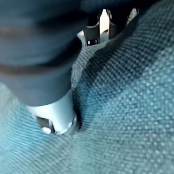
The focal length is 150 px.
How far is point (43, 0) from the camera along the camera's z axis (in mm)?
45

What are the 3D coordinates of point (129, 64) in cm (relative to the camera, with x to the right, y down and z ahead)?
(2.3, -1.2, 7.9)

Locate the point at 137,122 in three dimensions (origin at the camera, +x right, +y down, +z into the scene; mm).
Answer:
(25, 18, 74)

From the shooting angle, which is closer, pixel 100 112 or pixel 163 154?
pixel 163 154

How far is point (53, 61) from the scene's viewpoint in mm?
62

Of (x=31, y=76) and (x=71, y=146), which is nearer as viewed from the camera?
(x=31, y=76)

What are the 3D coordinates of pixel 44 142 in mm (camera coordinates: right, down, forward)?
(-31, 40, 105)

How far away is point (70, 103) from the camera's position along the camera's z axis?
0.275 feet

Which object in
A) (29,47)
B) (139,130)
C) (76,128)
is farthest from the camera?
(76,128)

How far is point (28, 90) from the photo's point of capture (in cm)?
6.6

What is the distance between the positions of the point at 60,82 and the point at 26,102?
2.1 cm

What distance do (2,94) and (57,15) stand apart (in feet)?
0.390

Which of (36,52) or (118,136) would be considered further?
(118,136)

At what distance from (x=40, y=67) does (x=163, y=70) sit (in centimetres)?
5.6

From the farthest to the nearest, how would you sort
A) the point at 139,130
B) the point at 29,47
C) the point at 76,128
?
1. the point at 76,128
2. the point at 139,130
3. the point at 29,47

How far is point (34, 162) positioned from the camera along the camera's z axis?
10.6 cm

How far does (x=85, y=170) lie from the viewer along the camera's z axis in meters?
0.088

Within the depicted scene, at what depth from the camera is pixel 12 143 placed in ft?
0.382

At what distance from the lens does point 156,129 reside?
6.9cm

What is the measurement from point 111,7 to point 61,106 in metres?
0.057

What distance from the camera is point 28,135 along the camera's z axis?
111 millimetres

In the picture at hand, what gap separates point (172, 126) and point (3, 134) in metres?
0.125
